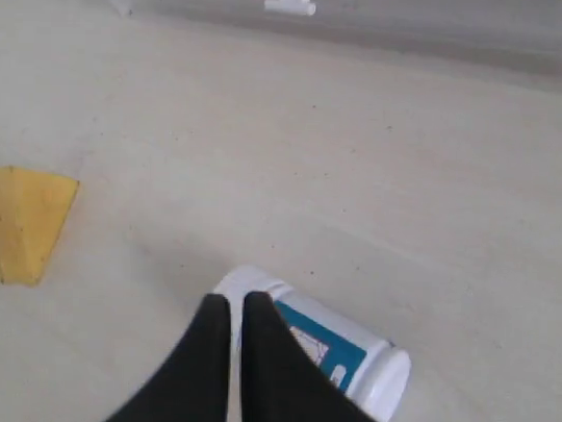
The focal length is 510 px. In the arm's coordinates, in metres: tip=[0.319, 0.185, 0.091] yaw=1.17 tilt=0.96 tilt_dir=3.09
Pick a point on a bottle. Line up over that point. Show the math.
Bottle: pixel (362, 364)
Going straight down, the gripper lands at: (338, 390)
Offset right in the picture ≈ 0.018 m
Offset up in the picture ≈ 0.002 m
Picture right, in the arm's axes = (cos(yaw), sin(yaw)) = (cos(1.17), sin(1.17)) = (0.390, 0.921)
Picture up, in the arm's axes = (-sin(yaw), cos(yaw)) = (-0.921, 0.390)
Move = offset right × picture right + offset up × picture up = 0.018 × (0.390, 0.921) + 0.002 × (-0.921, 0.390) = (0.005, 0.017) m
Target = tip + move = (0.319, 0.185) + (0.005, 0.017) = (0.324, 0.202) m
Length of the move = √(0.005² + 0.017²) = 0.018 m
Lined up before moving (within 0.02 m)? 0.018 < 0.02, so yes
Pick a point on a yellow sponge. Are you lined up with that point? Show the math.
Yellow sponge: pixel (25, 203)
Going straight down, the gripper lands at: (338, 390)
Offset right in the picture ≈ -0.163 m
Offset up in the picture ≈ 0.105 m
Picture right, in the arm's axes = (cos(yaw), sin(yaw)) = (cos(1.17), sin(1.17)) = (0.390, 0.921)
Picture up, in the arm's axes = (-sin(yaw), cos(yaw)) = (-0.921, 0.390)
Move = offset right × picture right + offset up × picture up = -0.163 × (0.390, 0.921) + 0.105 × (-0.921, 0.390) = (-0.160, -0.109) m
Target = tip + move = (0.319, 0.185) + (-0.160, -0.109) = (0.159, 0.076) m
Length of the move = √((-0.160)² + (-0.109)²) = 0.194 m
Lined up (within 0.02 m)? 0.194 ≥ 0.02, so no
